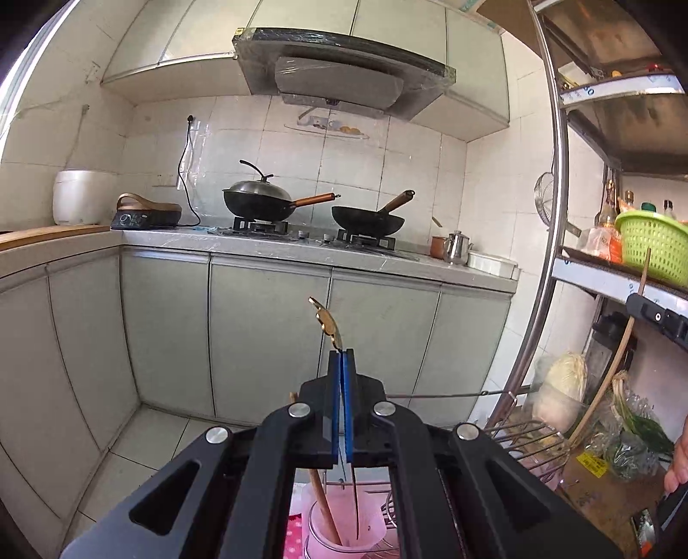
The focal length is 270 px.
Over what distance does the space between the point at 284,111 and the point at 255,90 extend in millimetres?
210

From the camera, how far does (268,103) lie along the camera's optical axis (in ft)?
3.690

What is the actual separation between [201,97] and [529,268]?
6.097ft

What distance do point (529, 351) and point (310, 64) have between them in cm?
127.1

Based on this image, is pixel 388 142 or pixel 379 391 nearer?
pixel 379 391

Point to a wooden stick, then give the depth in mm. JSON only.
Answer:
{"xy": [325, 508], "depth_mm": 159}

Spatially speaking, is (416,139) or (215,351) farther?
(416,139)

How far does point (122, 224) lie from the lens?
0.675 meters

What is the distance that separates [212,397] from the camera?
89.1cm

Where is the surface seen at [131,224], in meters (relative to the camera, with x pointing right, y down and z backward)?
(-0.735, -0.232, -0.691)

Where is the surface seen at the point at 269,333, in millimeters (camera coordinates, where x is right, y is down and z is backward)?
(-240, 143, -854)

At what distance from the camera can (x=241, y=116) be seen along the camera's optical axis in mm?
1122

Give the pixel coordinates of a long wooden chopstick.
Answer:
(621, 350)

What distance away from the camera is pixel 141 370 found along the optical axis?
818mm

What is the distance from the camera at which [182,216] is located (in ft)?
3.838

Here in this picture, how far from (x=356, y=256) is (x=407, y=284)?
20.8cm

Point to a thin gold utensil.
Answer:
(327,320)

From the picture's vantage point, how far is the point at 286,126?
3.870 ft

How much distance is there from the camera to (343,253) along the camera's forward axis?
2.671 ft

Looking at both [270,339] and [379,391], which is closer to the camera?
[379,391]

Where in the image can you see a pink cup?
(344, 533)
